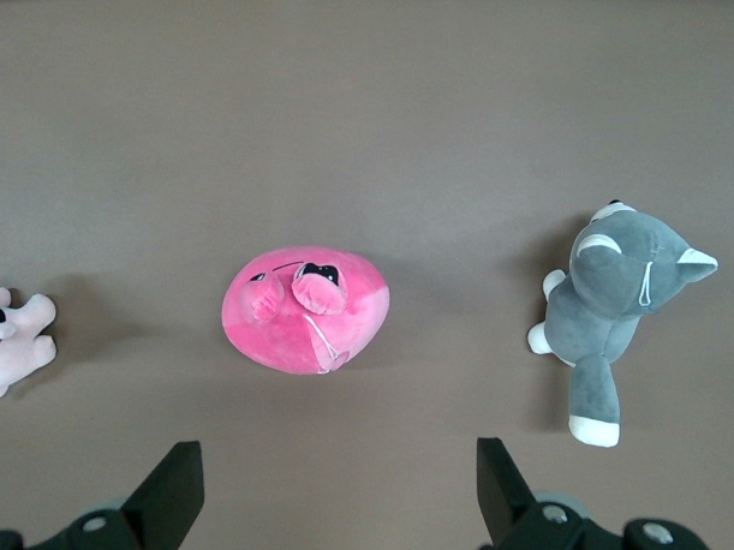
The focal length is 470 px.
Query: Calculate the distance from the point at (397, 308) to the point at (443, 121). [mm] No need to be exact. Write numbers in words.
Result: two hundred fifty-one millimetres
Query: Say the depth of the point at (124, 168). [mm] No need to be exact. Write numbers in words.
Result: six hundred eleven millimetres
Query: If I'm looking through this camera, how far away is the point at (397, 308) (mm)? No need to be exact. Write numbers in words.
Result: six hundred twelve millimetres
